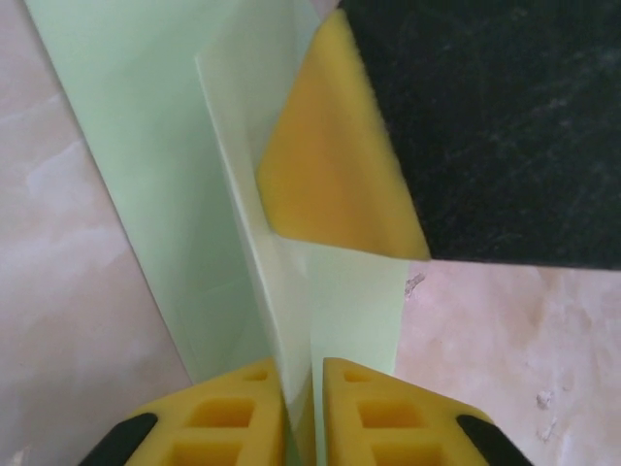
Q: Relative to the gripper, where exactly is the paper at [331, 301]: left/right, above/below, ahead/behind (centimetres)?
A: 1 right / 1 up / 2 forward
